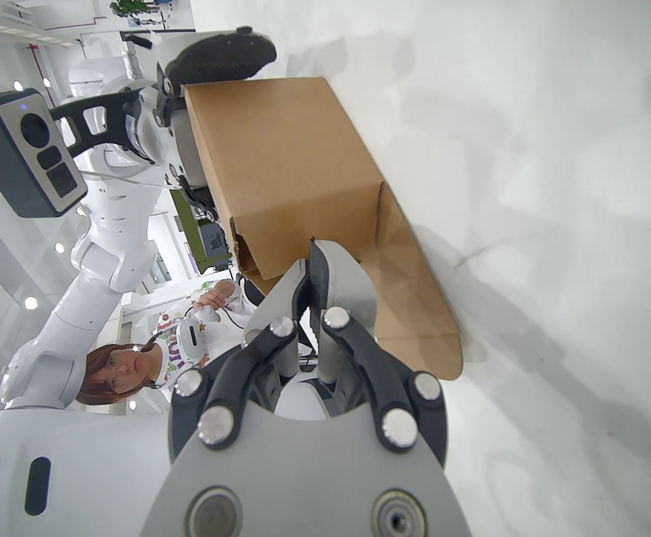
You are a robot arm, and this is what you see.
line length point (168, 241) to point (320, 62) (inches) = 252.0
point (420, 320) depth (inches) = 5.1
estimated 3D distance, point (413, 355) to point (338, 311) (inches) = 3.6
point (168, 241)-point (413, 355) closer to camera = point (413, 355)
